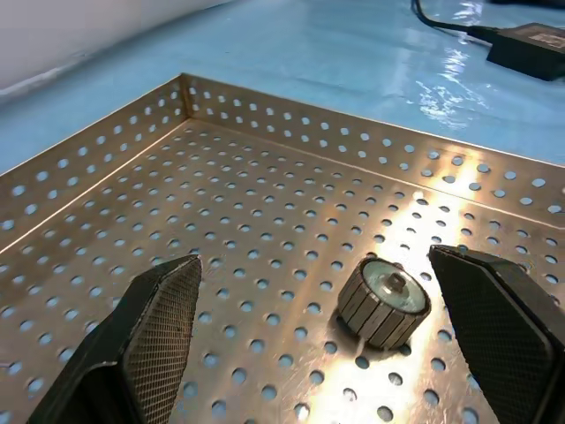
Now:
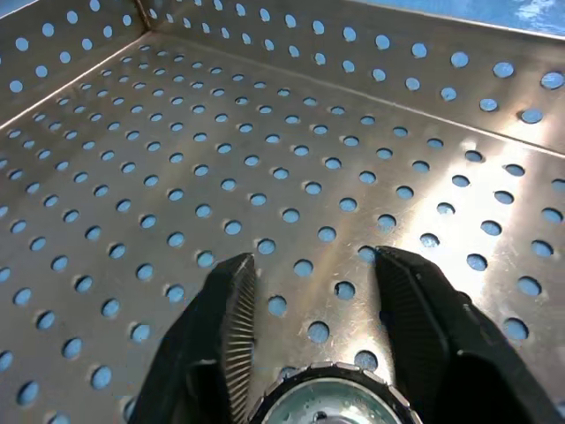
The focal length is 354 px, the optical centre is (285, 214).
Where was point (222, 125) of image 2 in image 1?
[246, 177]
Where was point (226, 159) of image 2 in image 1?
[254, 199]
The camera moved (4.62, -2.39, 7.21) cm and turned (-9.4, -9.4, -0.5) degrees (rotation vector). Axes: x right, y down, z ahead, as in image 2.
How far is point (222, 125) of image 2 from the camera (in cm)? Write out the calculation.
In image 1: (246, 177)
Lens distortion: small
Without the rotation = (246, 177) rotated by (9.4, 9.4, 0.5) degrees = (305, 117)
Parallax in x = 305 - 222 = 83 px
Pixels from centre = 305 - 285 = 20 px
Depth = (focal length · move right - pixels from centre · move ahead) / parallax = (354 · 4.62 - 20 · 7.21) / 83 = (1635.48 - 144.2) / 83 = 1491.28 / 83 = 18.0 cm
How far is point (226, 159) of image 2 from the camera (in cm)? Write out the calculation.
In image 1: (254, 199)
Lens distortion: small
Without the rotation = (254, 199) rotated by (9.4, 9.4, 0.5) degrees = (313, 140)
Parallax in x = 313 - 226 = 87 px
Pixels from centre = 313 - 285 = 28 px
Depth = (focal length · move right - pixels from centre · move ahead) / parallax = (354 · 4.62 - 28 · 7.21) / 87 = (1635.48 - 201.88) / 87 = 1433.6 / 87 = 16.5 cm
